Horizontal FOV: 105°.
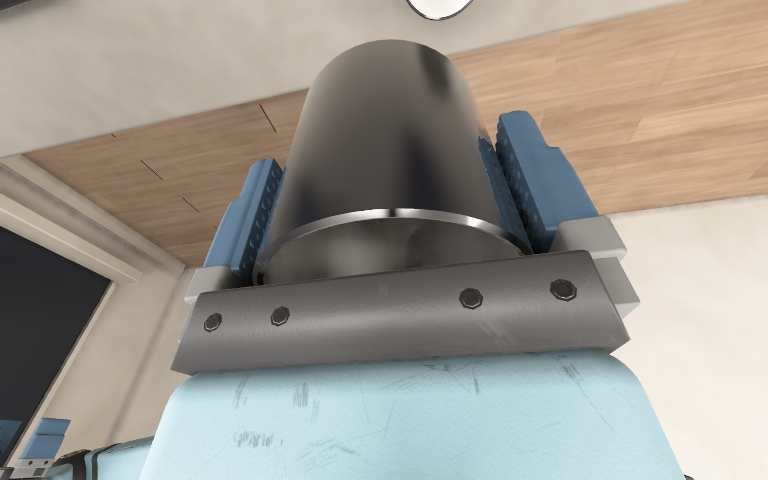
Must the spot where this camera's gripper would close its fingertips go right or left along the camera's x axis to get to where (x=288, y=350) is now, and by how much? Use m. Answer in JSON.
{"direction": "left", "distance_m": 0.023}

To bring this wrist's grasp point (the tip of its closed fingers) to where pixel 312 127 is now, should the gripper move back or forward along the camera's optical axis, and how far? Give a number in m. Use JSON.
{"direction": "back", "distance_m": 0.033}

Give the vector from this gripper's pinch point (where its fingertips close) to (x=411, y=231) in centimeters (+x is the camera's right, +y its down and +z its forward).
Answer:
(1.3, 2.4, 3.3)

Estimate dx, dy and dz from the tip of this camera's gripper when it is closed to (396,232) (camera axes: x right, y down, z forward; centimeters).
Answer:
(0.5, 2.4, 3.5)

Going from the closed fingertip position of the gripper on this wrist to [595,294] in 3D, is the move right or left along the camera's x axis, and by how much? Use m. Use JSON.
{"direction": "right", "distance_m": 0.038}

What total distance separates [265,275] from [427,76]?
8.4cm

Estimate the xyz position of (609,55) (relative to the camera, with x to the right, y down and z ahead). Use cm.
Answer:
(85.5, -70.0, 113.5)

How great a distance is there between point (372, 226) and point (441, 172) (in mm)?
95

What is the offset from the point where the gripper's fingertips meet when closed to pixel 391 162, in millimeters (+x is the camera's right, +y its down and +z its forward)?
(0, 10, -56)

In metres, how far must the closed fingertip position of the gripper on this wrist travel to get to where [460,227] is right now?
0.04

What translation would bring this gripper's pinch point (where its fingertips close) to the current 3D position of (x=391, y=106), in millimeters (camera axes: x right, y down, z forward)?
(0, -10, -42)

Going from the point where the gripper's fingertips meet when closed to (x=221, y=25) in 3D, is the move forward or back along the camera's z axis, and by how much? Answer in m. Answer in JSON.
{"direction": "forward", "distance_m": 0.286}

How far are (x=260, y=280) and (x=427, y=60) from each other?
0.10 m

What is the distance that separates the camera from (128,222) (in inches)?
76.38

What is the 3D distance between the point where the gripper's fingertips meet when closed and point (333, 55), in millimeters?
409

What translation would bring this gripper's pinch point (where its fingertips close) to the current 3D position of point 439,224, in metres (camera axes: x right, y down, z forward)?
(0.026, 0.020, 0.026)

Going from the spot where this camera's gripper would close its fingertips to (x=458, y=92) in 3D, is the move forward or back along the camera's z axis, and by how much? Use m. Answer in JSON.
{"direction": "back", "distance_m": 0.024}

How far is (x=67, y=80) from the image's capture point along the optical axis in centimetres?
47.4

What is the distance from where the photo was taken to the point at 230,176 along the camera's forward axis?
1.62 m

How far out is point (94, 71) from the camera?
46.3 cm
